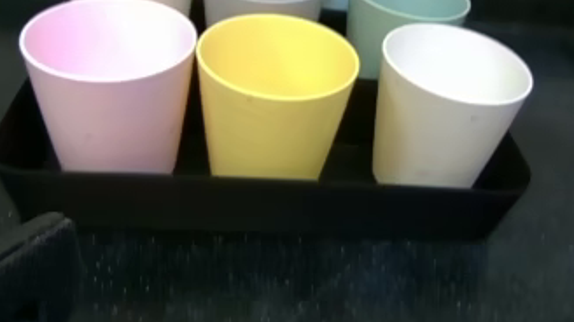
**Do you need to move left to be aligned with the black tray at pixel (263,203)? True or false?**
True.

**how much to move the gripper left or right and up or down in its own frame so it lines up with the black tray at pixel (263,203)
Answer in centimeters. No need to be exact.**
Move the gripper 4 centimeters to the left and 9 centimeters down.

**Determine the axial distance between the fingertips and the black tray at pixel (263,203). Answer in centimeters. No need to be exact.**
Something like 14 centimeters.

